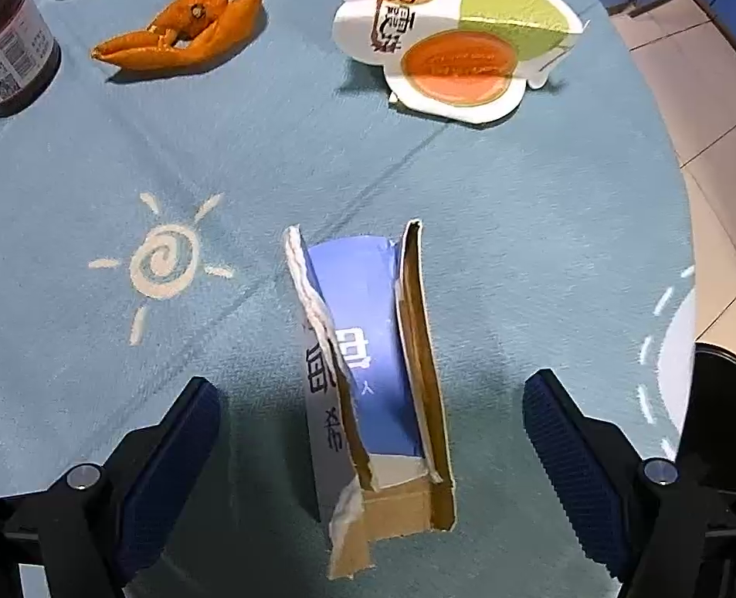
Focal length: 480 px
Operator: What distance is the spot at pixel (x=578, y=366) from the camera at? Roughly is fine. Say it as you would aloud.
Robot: Thirteen centimetres.
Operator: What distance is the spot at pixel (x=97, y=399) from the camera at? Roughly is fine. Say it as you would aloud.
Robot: Twelve centimetres.
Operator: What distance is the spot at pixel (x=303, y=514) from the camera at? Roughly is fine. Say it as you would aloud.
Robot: Twelve centimetres.
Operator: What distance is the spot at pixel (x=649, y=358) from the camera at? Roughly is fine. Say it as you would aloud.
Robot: Thirteen centimetres.
